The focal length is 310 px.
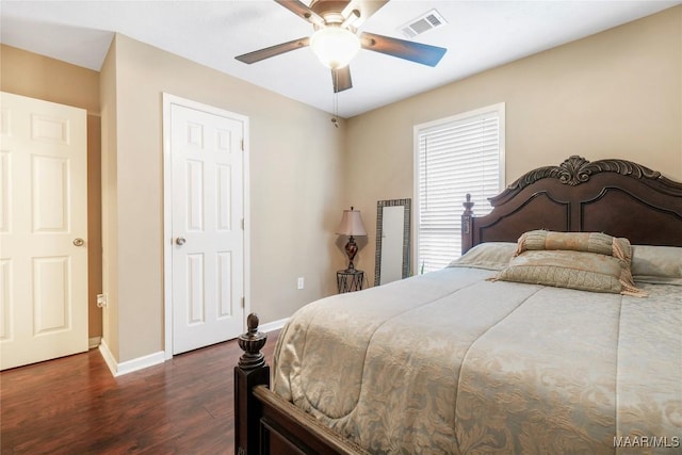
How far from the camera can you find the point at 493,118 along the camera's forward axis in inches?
113

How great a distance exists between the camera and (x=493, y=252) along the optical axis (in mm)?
2398

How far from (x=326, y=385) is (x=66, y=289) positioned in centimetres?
278

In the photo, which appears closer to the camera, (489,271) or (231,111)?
(489,271)

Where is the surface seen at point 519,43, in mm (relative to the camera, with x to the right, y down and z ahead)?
(1419, -1465, 2467)

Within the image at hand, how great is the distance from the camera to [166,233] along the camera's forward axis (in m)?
2.56

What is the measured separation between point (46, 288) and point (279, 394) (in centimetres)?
257

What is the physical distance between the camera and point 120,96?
7.69ft

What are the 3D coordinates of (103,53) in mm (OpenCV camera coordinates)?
(-1991, -1458, 2605)

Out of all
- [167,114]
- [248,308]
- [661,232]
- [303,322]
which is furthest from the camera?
[248,308]

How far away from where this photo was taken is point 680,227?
1.97 metres

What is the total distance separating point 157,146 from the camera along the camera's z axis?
99.3 inches

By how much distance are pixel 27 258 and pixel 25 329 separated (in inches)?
22.0

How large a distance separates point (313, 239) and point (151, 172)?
184cm

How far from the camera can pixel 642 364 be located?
28.2 inches

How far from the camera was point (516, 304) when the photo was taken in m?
1.32

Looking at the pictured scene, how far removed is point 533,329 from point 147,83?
3.01 m

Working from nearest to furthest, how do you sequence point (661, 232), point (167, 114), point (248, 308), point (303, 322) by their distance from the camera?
point (303, 322), point (661, 232), point (167, 114), point (248, 308)

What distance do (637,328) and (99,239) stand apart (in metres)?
3.70

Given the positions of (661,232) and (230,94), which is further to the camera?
(230,94)

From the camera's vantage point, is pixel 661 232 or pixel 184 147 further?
pixel 184 147

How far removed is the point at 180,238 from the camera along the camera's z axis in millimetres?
2654

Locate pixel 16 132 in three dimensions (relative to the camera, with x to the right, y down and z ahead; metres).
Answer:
(-2.51, -0.73, 2.40)
